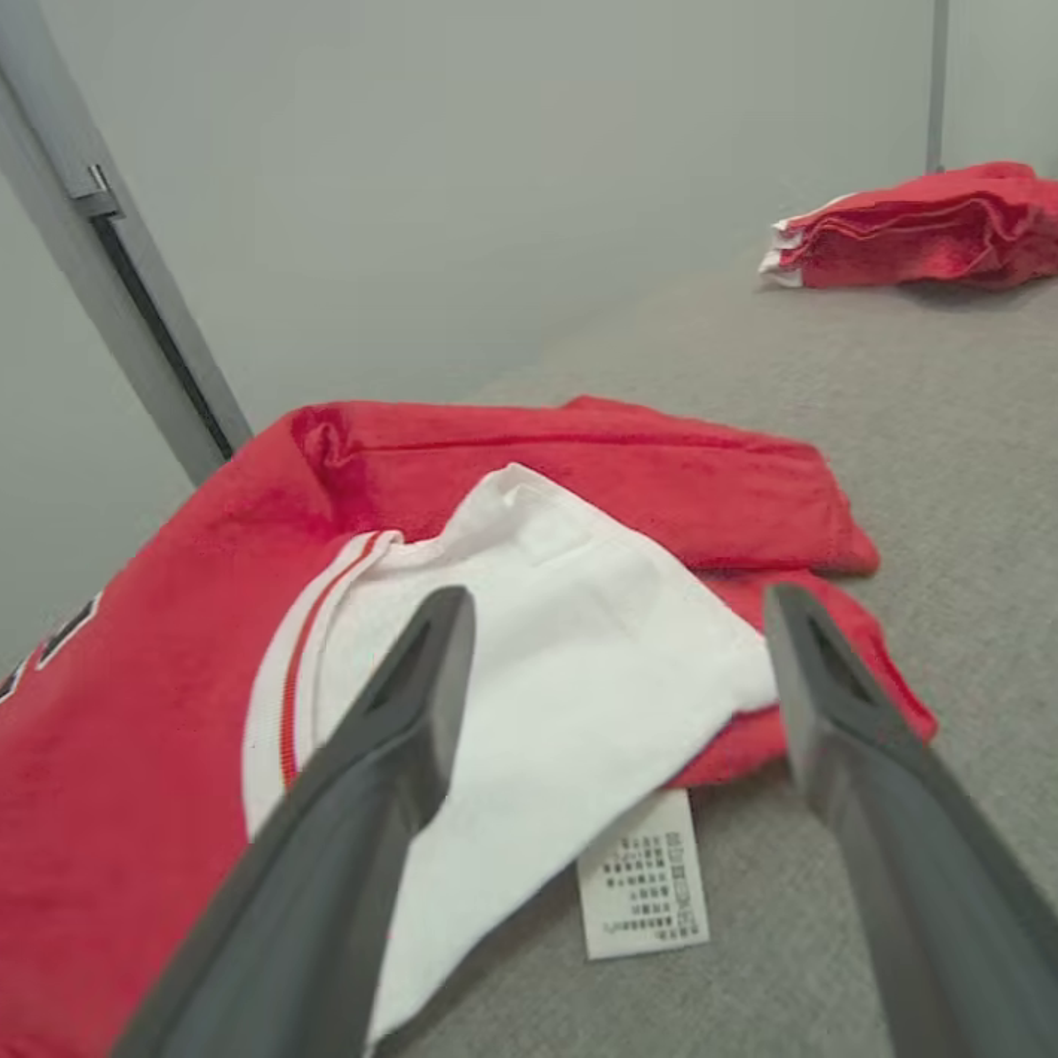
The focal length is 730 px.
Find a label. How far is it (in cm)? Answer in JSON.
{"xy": [642, 885], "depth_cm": 15.0}
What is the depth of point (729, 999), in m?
0.13
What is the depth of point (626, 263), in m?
0.78
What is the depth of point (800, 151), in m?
0.87
